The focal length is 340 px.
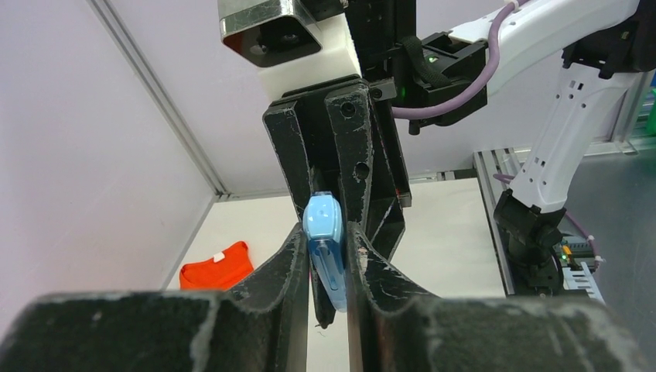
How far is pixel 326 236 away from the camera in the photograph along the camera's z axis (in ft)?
0.39

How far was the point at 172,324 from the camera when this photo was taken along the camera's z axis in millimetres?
33

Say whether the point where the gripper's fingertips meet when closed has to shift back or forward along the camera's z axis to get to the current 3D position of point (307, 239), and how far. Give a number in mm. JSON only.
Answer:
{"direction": "back", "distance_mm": 27}

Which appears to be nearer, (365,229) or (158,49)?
(365,229)

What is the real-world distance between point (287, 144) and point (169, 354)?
0.515ft

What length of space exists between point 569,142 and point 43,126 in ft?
2.67

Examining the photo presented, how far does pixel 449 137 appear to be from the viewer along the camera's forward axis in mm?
801

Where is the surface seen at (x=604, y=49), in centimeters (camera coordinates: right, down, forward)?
(29.4, -14.8, 35.9)

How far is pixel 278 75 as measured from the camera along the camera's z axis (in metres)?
0.19

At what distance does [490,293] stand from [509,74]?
1.280 feet

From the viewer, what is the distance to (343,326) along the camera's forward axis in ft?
1.90

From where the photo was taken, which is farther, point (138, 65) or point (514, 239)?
point (138, 65)

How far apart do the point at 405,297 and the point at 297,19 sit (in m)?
0.13

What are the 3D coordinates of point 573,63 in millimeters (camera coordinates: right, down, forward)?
(280, -144, 386)

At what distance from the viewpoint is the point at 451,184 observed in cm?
75.8

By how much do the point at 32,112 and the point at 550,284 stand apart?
89.4 cm

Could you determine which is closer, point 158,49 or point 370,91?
point 370,91

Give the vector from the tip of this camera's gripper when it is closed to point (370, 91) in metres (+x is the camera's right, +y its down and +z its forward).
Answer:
(0.021, -0.068, 0.024)

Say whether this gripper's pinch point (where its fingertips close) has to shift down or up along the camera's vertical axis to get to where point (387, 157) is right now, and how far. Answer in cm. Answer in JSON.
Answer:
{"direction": "up", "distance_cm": 3.6}

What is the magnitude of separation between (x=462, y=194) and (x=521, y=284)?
23.7 centimetres

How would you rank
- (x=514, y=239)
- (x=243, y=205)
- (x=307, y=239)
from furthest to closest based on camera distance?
(x=243, y=205), (x=514, y=239), (x=307, y=239)

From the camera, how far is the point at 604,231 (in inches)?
22.77

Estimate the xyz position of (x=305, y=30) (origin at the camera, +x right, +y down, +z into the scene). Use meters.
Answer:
(-0.013, -0.073, 0.156)

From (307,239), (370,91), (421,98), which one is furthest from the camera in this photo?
(421,98)

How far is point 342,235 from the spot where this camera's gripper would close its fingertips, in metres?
0.02

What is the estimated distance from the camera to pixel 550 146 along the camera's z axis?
44.0cm

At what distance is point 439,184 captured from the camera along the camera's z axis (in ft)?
2.53
